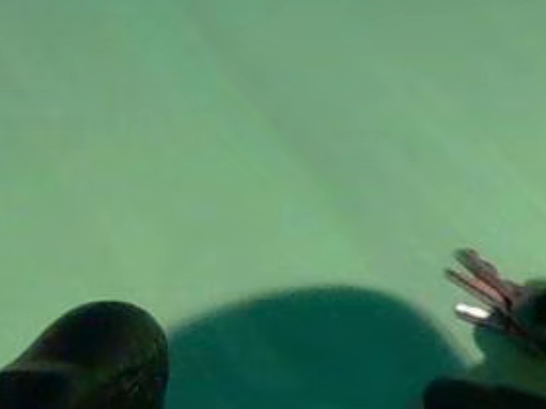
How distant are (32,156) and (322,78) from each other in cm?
13.4

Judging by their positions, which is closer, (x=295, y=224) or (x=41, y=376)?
(x=41, y=376)

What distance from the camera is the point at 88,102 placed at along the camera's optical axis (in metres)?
0.35

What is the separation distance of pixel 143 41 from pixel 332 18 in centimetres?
9.4

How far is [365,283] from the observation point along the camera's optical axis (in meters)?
0.31

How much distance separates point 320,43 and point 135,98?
0.10m

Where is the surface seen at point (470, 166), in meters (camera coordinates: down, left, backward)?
(-0.017, -0.090, -0.359)

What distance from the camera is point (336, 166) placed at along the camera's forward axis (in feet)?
1.14

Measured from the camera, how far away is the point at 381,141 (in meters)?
0.36

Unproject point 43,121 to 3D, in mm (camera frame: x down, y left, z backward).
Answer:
(-33, 94, -339)

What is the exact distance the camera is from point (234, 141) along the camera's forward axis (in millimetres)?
346

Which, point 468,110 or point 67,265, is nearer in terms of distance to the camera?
point 67,265

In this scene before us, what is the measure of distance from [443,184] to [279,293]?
9.7cm

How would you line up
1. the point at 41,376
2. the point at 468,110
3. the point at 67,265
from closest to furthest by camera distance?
1. the point at 41,376
2. the point at 67,265
3. the point at 468,110

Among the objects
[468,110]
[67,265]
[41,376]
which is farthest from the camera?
[468,110]

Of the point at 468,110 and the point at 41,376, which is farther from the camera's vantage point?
the point at 468,110

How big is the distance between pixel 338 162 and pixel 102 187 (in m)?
0.10

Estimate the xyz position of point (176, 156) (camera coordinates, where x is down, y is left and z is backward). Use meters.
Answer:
(-0.019, 0.040, -0.337)

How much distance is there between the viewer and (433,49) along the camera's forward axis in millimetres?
400

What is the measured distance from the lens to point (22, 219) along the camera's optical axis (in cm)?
31.1

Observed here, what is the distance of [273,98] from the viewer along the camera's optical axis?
364mm

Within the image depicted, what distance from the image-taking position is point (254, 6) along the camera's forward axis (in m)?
0.40

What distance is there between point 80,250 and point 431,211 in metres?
0.15
